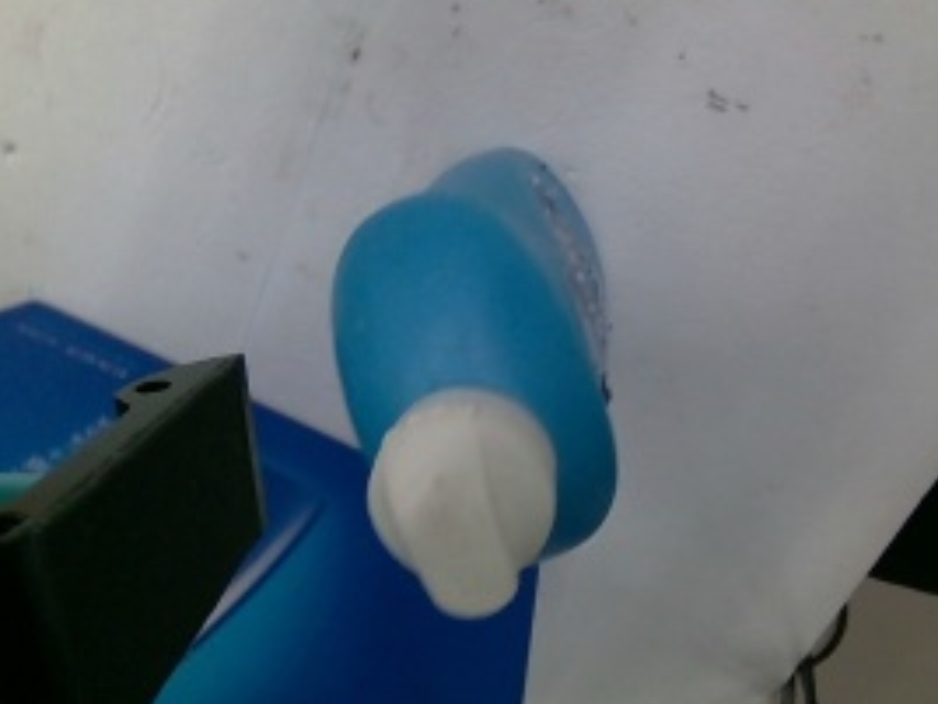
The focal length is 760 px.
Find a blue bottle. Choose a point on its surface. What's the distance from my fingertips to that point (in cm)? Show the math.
Where the fingertips would meet: at (611, 418), depth ≈ 11.4 cm
Blue bottle: at (470, 320), depth ≈ 14.6 cm
Forward = object depth - fingertip depth = 14.6 - 11.4 = 3.2 cm
Right of the fingertips ≈ -2.4 cm
Down from the fingertips ≈ -1.7 cm
Straight-line distance = sqrt(forward^2 + right^2 + down^2) = sqrt(3.2^2 + (-2.4)^2 + (-1.7)^2) = 4.3 cm
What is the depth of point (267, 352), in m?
0.334
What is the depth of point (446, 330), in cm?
14.5
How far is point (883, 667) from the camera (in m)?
1.222
